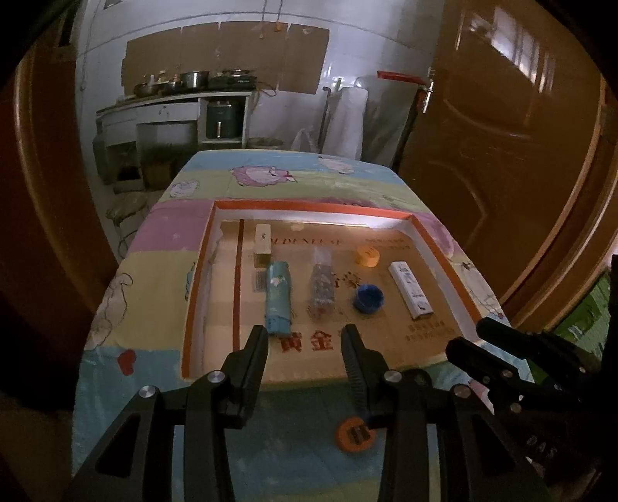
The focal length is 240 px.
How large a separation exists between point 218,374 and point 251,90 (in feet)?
5.45

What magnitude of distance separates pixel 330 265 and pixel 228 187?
0.25 metres

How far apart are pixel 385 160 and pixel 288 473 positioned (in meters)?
1.51

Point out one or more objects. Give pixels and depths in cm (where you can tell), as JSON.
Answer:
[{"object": "white box", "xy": [409, 290], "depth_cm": 25.2}, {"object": "orange-rimmed cardboard tray", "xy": [198, 266], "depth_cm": 20.9}, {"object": "orange cap", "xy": [367, 256], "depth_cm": 27.8}, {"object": "orange disc", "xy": [355, 434], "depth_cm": 14.3}, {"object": "gold box", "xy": [262, 244], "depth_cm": 25.5}, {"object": "clear plastic case", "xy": [321, 289]}]

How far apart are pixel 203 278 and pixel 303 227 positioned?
157 mm

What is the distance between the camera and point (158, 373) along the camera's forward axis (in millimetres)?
156

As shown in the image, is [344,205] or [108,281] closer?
[108,281]

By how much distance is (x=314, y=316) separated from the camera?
0.736 feet

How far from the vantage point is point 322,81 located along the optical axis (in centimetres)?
153.9

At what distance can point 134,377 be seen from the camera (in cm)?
14.6

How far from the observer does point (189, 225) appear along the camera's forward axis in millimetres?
292

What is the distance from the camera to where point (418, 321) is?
239 mm

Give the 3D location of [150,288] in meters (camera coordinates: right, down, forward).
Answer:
(-0.165, 0.020, 0.211)

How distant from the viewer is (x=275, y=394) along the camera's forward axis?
16.8 centimetres

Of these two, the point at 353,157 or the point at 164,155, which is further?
the point at 164,155

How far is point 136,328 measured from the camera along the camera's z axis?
0.18 meters

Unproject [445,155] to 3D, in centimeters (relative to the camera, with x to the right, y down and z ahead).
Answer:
(53.5, -44.2, 72.0)

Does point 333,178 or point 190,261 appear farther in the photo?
point 333,178
